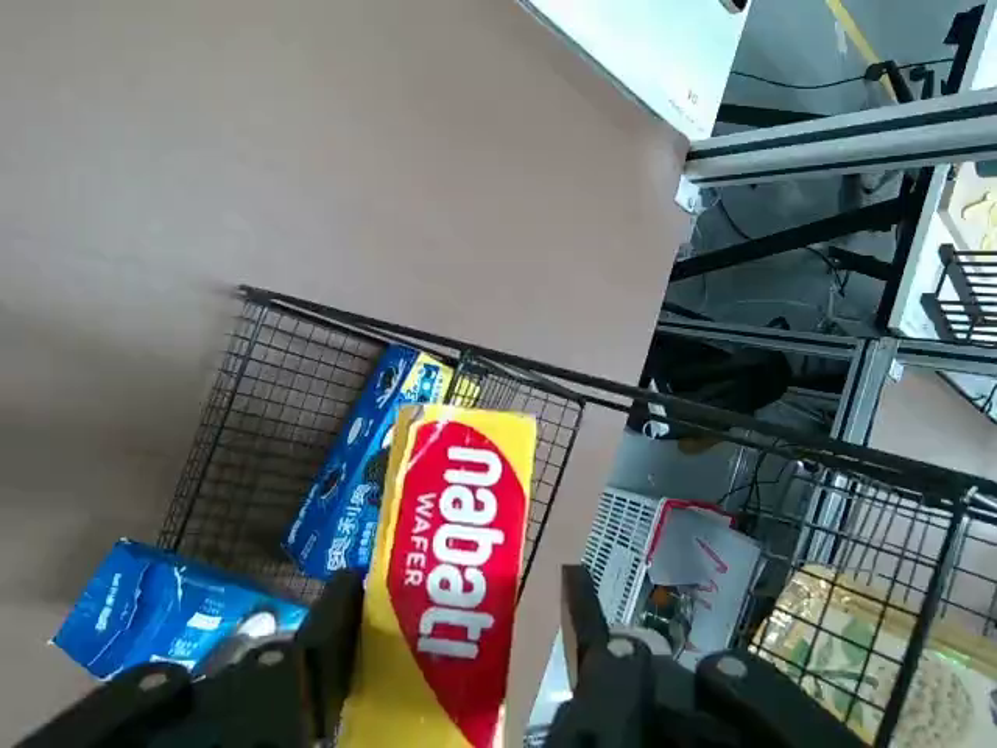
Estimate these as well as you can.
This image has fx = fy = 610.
Only counting the approach direction, the blue box @ (153, 606) is forward of the fingertip plane by 13.8 centimetres.
Measured sideways from the fingers, the position of the blue box @ (153, 606) is 16.8 centimetres left.
Going by the hand-eye camera, the hand must shift toward the blue box @ (153, 606) down.
